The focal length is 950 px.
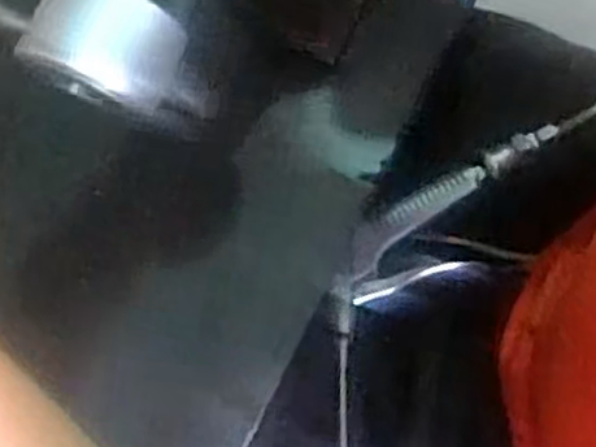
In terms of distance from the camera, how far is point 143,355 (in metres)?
0.46

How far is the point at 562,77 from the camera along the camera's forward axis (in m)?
0.60

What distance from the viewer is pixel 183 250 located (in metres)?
0.47

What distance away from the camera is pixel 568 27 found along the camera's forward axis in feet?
3.82

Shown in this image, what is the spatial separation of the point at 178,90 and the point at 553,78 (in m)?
0.38

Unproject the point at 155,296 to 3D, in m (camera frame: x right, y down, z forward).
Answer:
(-0.069, 0.036, 0.465)

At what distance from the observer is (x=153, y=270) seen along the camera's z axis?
466 millimetres

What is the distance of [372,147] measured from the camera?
1.544 ft

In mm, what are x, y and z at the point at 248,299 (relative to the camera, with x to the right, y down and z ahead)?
(-24, 37, 470)

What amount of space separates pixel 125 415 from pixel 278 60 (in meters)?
0.19

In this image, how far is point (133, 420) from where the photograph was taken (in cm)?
44.8

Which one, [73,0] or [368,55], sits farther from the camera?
[368,55]

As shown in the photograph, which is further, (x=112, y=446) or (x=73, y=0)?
(x=112, y=446)

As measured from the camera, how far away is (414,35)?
19.16 inches

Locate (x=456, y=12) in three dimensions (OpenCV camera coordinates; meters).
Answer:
(0.083, -0.111, 0.491)

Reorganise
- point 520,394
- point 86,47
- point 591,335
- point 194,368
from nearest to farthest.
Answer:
point 86,47 < point 591,335 < point 194,368 < point 520,394

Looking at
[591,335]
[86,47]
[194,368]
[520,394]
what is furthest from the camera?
[520,394]

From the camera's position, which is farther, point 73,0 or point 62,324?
point 62,324

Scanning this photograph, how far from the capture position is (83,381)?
450 millimetres

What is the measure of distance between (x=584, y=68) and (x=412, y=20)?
0.573ft

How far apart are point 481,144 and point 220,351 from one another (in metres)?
0.23

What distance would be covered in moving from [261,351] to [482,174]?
19.9 centimetres

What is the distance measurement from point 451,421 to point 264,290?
0.18 metres
